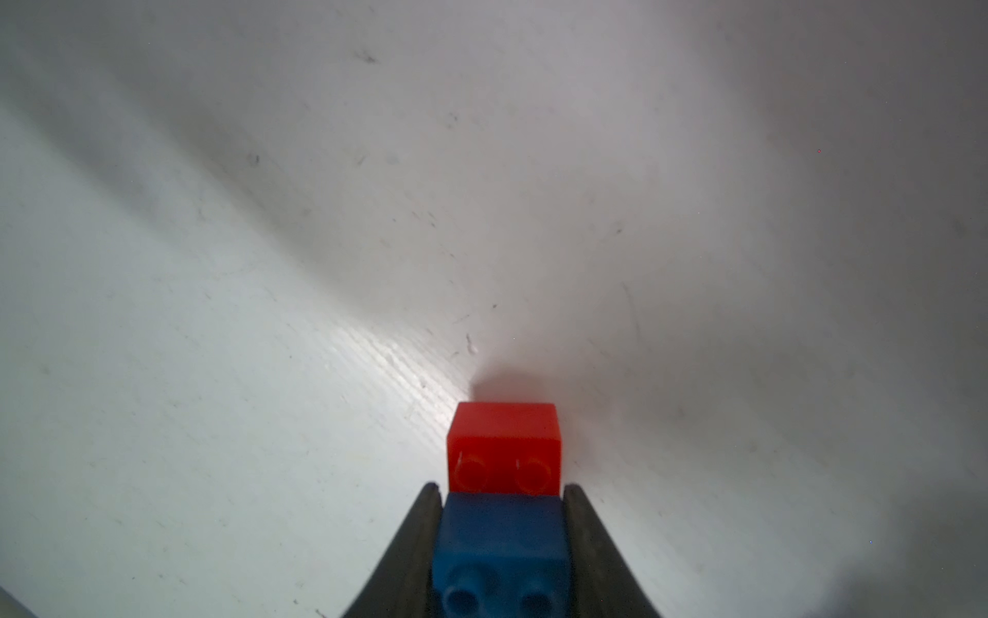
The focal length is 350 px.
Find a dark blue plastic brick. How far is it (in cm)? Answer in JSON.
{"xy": [502, 550], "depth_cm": 7.2}
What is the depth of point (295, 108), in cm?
10.2
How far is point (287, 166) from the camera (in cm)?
10.6
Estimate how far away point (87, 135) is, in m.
0.110
